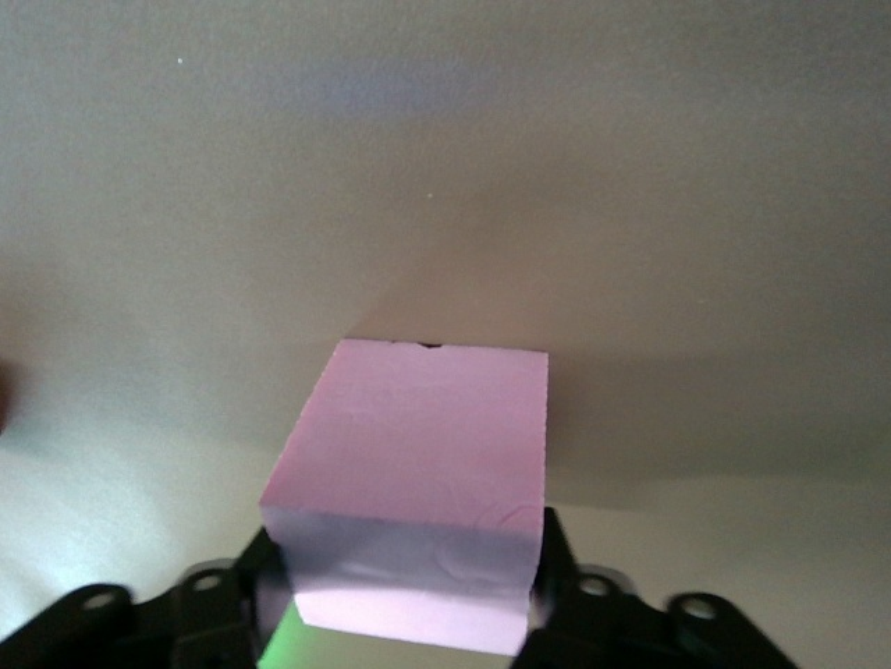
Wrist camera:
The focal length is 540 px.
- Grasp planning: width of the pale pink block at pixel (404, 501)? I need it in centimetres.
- 6.1 cm
